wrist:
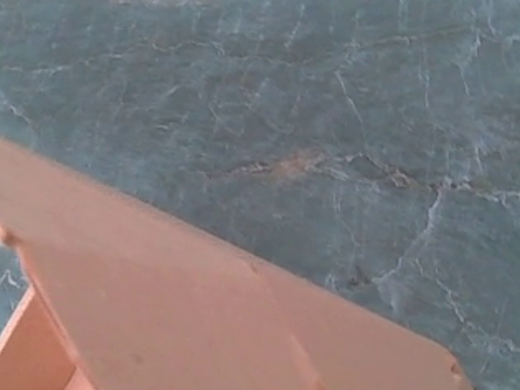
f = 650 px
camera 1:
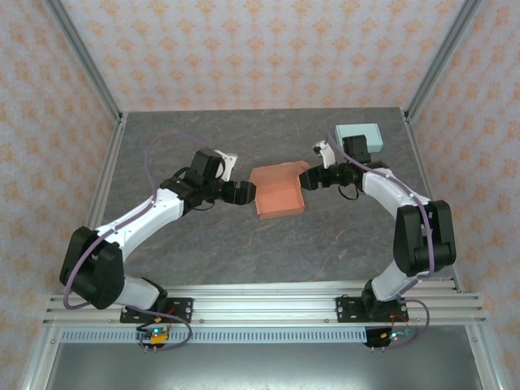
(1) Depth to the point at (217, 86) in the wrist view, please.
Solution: approximately 0.298 m
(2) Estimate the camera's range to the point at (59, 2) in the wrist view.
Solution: approximately 0.381 m
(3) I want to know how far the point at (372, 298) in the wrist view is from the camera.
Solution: approximately 0.224 m
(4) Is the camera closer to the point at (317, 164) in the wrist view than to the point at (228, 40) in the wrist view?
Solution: yes
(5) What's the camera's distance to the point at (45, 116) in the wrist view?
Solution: approximately 0.345 m
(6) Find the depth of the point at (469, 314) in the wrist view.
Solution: approximately 0.207 m
